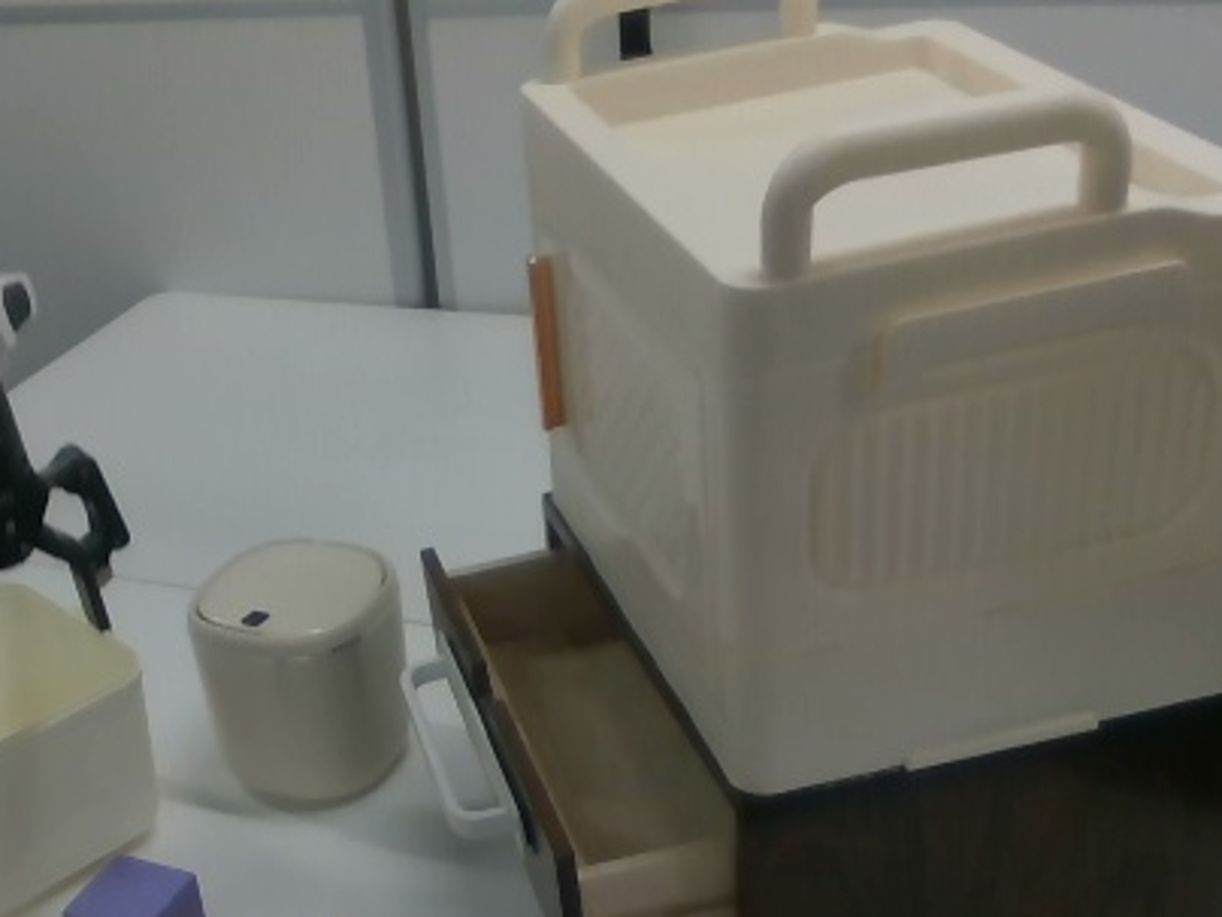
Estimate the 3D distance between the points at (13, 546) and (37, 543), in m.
0.013
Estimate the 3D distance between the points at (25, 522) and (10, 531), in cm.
0.9
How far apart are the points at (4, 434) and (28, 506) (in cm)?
5.4
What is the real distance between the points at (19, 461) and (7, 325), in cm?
7.1
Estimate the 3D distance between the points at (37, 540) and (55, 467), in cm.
4.1
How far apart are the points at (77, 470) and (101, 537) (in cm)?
4.5
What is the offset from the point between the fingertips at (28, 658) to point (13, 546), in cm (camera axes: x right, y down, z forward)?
0.0, -5.9, -4.5
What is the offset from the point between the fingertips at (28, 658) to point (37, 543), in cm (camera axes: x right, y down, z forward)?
1.3, -6.1, -4.5
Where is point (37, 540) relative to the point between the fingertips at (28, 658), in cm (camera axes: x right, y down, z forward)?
1.3, -6.2, -4.5
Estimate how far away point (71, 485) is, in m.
1.000
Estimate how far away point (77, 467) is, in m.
0.991
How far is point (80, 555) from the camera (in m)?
1.013
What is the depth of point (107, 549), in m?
1.026
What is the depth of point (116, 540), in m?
1.019
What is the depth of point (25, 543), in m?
0.995
